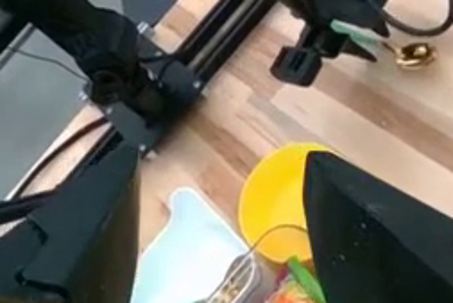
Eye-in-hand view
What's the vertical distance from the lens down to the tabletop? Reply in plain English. The camera is at 51.8 centimeters.
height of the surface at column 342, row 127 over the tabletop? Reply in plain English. Its height is 0.0 centimeters.
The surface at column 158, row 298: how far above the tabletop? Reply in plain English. Its height is 1.7 centimeters.
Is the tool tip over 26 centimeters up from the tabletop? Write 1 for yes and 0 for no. 1
